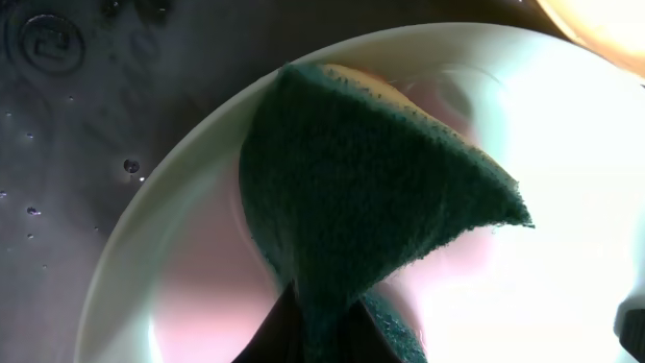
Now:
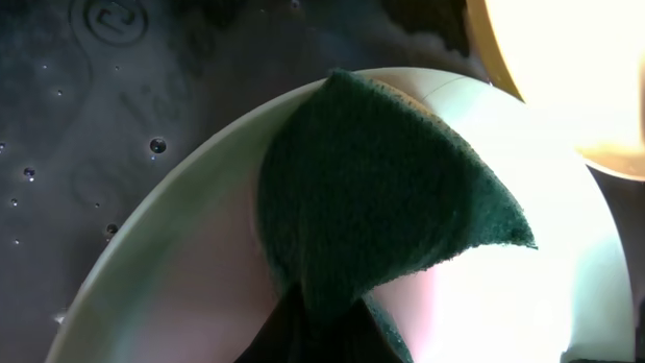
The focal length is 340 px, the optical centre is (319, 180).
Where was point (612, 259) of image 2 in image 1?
out of view
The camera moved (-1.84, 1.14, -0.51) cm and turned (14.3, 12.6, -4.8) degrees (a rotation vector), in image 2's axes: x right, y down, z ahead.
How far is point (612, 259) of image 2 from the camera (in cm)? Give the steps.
Same point in image 1: out of view, so can't triangulate
Depth by eye ≈ 11.9 cm
